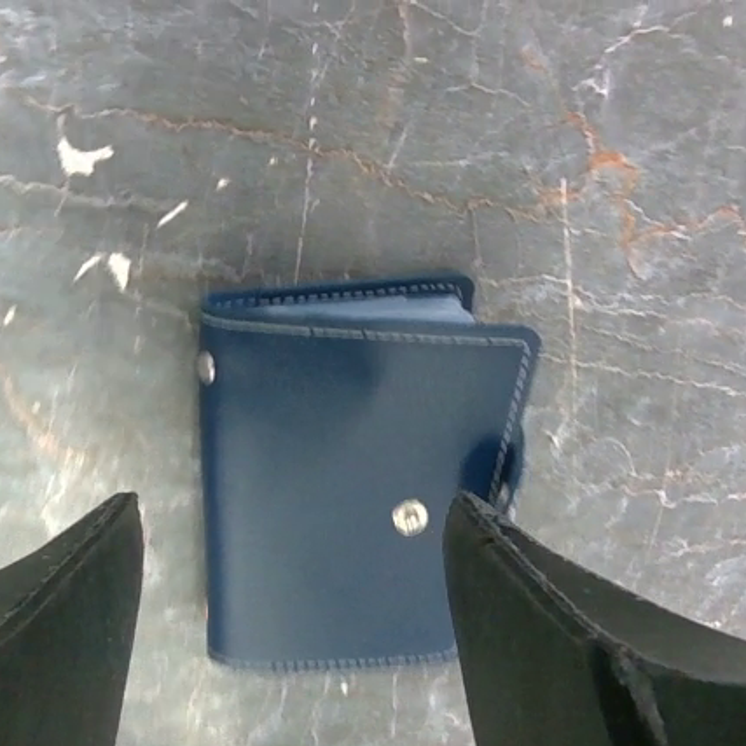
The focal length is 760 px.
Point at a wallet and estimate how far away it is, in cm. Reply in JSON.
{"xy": [359, 383], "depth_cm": 17.8}
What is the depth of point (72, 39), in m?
0.149
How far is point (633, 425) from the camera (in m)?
0.245
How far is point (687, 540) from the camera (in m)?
0.280
